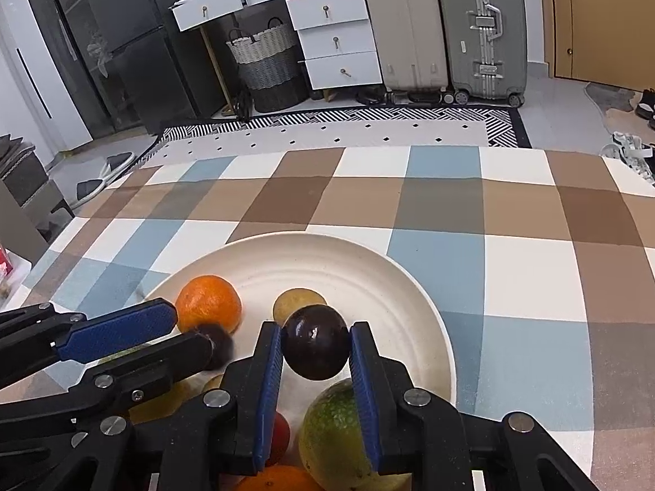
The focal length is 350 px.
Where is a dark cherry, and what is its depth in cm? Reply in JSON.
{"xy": [314, 332], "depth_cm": 11.8}
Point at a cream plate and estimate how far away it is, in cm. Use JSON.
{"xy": [361, 284], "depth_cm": 21.8}
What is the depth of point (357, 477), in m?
0.11
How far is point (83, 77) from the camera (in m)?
2.27
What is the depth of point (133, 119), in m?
2.53
